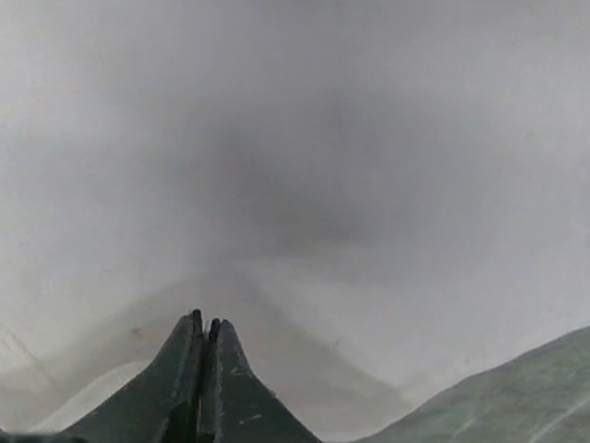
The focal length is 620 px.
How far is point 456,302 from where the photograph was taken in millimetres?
202

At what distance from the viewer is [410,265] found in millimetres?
189

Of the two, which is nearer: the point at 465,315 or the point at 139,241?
the point at 139,241

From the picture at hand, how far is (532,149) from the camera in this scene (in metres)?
0.176

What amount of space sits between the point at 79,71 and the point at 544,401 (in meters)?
0.206

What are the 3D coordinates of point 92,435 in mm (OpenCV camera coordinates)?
(-26, 27, 75)

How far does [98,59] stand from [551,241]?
142 millimetres

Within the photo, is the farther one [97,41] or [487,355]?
[487,355]

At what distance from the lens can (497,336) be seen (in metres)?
0.215

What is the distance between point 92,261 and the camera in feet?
0.535

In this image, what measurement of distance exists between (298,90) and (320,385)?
105 mm

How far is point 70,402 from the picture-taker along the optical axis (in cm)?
18.9

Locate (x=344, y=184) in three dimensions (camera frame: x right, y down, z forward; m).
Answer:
(0.013, -0.010, 0.168)

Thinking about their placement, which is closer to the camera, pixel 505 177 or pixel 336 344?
pixel 505 177

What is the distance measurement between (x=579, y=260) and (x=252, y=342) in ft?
0.350

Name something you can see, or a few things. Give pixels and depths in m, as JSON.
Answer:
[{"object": "cream-white t-shirt", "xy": [253, 113], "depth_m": 0.151}]

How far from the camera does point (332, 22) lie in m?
0.144

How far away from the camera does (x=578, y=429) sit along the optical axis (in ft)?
0.846
